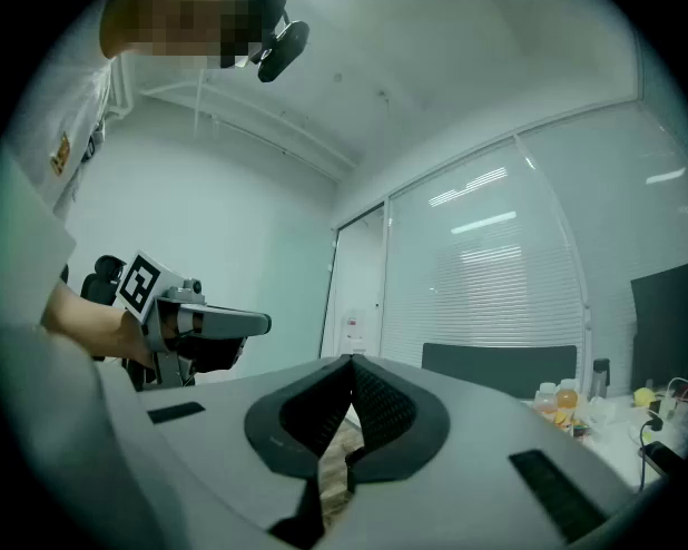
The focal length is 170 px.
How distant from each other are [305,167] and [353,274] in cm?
186.6

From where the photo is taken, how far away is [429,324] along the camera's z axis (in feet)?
3.201

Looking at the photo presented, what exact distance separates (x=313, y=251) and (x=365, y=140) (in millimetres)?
1830

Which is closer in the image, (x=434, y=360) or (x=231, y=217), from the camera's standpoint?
(x=434, y=360)

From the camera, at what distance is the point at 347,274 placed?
2.467 m

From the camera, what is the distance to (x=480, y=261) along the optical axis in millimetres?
811

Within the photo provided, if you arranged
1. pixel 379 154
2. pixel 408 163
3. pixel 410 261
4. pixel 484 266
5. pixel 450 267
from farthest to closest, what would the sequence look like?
pixel 379 154 > pixel 408 163 > pixel 410 261 > pixel 450 267 > pixel 484 266

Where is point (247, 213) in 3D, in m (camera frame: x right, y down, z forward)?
(-1.185, -0.752, 1.839)

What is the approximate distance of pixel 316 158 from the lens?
2.352m

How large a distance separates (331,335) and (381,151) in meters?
2.621

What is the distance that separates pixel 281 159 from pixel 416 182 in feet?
6.732

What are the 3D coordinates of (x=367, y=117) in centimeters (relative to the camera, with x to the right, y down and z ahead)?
(30.2, -211.4, 173.3)

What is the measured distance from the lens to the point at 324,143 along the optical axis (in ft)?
6.998

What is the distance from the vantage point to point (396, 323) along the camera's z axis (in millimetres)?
1172

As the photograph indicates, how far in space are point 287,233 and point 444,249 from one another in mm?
1758

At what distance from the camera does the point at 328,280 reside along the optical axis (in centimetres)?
216.8

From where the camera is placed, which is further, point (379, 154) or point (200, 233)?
point (379, 154)

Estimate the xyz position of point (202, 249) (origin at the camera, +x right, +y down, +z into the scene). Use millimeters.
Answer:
(-1565, -268, 1536)

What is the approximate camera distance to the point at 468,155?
94.7cm

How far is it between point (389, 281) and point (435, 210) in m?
0.672

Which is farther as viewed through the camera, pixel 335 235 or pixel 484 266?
pixel 335 235

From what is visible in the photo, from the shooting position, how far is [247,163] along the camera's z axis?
6.293 feet

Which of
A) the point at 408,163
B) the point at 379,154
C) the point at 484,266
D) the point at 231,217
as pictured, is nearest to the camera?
the point at 484,266
